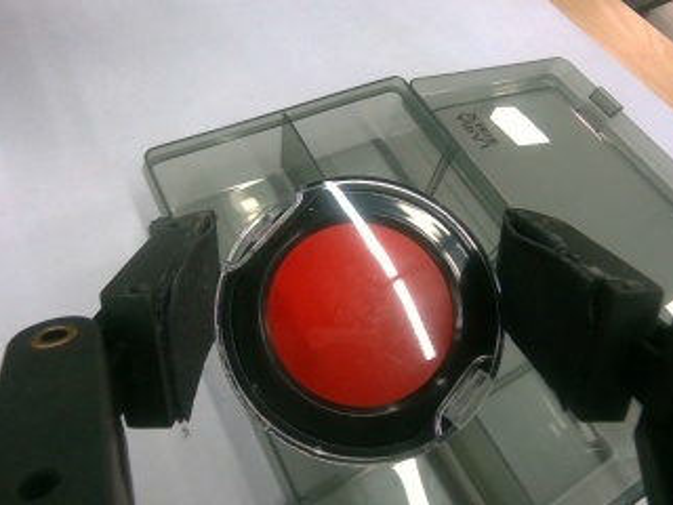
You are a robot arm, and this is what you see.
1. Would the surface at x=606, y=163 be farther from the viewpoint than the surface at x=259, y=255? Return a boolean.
true
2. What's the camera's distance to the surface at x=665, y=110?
30.9 cm
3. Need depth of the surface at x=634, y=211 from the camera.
25.6 cm
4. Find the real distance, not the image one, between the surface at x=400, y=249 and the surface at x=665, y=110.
31.6 cm
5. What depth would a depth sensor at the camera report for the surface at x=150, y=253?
8.2 cm
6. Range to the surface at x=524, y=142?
27.3 cm
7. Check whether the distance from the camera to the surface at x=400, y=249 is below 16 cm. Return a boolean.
true
